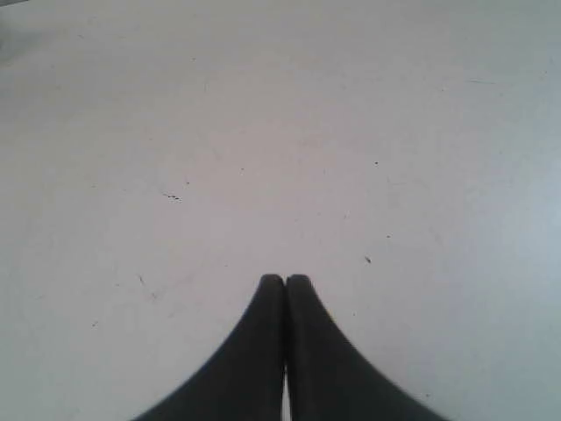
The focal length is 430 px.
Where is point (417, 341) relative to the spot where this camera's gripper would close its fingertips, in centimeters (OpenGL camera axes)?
(6.3, -3.9, -8.4)

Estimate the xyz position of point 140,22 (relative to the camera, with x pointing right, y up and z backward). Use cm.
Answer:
(-15.4, 18.7, -48.2)

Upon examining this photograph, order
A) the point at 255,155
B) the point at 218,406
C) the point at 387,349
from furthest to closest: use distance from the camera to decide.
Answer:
the point at 255,155, the point at 387,349, the point at 218,406

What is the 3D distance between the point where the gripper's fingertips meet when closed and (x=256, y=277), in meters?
0.120

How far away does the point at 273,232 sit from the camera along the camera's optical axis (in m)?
0.258

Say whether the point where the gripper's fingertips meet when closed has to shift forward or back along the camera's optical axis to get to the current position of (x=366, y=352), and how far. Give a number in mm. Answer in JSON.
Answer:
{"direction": "forward", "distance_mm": 84}

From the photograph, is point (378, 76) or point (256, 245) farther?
point (378, 76)

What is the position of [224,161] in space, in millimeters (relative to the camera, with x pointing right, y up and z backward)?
(-39, 21, -307)

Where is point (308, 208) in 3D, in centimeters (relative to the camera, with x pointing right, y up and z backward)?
(1.9, -1.1, -26.9)

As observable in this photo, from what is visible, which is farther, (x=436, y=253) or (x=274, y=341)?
(x=436, y=253)

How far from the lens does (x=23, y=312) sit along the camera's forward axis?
236 millimetres

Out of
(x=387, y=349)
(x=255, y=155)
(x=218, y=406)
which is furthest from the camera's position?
(x=255, y=155)

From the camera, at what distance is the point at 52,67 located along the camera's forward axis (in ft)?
1.406

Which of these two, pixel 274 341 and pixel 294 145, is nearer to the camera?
pixel 274 341

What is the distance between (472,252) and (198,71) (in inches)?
11.05

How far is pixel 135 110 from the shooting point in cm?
36.4

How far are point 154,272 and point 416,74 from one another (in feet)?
0.848

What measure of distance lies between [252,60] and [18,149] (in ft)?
0.686

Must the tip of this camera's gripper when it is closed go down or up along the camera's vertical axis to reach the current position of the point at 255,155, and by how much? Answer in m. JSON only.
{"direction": "up", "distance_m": 0.057}

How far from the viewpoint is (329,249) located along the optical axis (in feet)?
0.806

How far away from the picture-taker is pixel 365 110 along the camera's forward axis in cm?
33.4

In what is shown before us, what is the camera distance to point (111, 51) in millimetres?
441

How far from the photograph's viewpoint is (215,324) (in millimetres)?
220

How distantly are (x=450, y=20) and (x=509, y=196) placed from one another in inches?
9.06

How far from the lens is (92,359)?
0.214 metres

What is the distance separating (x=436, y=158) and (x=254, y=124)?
0.135 meters

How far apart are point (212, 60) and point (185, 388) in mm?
378
